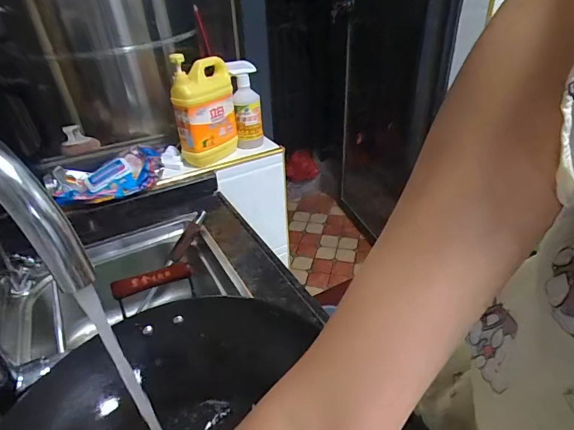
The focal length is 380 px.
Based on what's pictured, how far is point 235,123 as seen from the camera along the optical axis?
98.5cm

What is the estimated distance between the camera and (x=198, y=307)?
0.531 meters

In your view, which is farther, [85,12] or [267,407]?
[85,12]

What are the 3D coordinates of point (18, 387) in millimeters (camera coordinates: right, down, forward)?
(-325, 208, 459)

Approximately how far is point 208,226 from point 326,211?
1.792 meters

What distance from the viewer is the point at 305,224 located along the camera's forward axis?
7.806ft

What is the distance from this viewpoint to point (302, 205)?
2.564 meters

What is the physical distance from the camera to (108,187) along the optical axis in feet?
2.747

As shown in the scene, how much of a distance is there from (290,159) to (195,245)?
1942 millimetres

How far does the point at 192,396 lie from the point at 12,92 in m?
0.797

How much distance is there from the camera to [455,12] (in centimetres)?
143.1

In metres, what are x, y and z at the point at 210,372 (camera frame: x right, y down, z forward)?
(-0.105, 0.215, 0.517)

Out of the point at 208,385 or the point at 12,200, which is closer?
the point at 12,200

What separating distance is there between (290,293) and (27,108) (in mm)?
769

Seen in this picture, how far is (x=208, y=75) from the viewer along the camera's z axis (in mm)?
934

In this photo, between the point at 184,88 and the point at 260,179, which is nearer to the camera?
the point at 184,88

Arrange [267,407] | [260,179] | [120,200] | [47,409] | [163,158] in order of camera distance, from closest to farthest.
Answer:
[267,407] < [47,409] < [120,200] < [163,158] < [260,179]

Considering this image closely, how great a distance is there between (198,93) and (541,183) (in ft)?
2.666

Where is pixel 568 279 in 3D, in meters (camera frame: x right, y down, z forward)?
(0.146, 0.033, 0.197)

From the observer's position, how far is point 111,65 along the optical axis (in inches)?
43.76

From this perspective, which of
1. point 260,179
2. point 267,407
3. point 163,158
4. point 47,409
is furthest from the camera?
point 260,179

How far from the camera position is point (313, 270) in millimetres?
2001

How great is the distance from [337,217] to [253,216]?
1510mm
